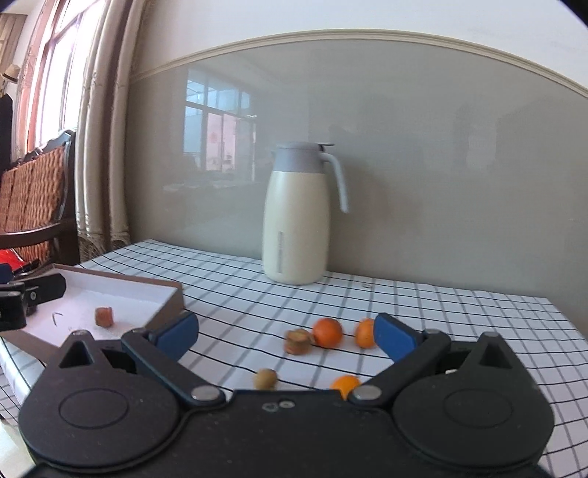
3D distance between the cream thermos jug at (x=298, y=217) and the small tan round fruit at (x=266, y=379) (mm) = 309
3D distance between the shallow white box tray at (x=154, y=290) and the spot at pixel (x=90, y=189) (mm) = 526
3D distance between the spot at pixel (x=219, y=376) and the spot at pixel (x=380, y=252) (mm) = 432
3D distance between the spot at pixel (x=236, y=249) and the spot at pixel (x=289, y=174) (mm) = 287
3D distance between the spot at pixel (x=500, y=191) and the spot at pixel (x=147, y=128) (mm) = 974
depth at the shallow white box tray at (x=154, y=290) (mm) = 414
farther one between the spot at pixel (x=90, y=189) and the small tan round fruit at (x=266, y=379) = spot at pixel (x=90, y=189)
